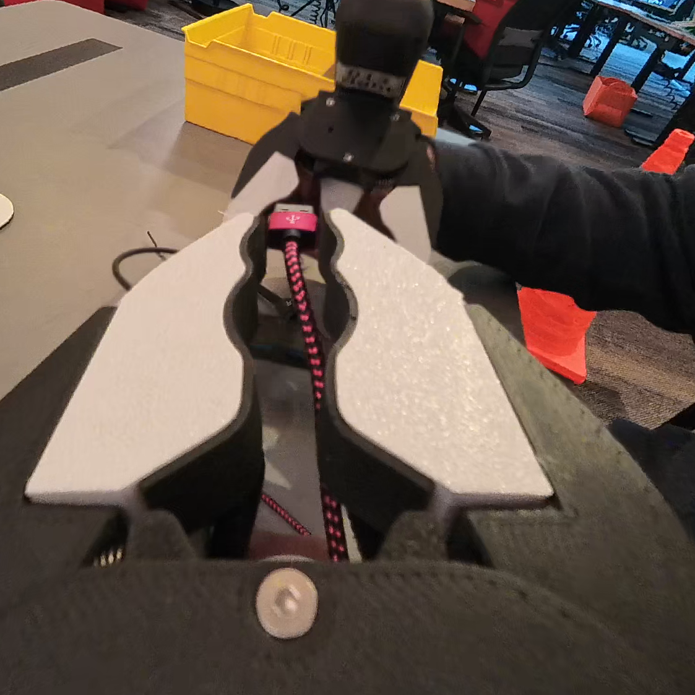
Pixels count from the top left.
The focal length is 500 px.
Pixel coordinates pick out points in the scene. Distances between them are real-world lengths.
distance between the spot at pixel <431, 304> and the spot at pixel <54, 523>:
2.7 inches.
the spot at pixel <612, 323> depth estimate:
74.9 inches.
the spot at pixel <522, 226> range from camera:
15.1 inches.
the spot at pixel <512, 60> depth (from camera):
92.0 inches.
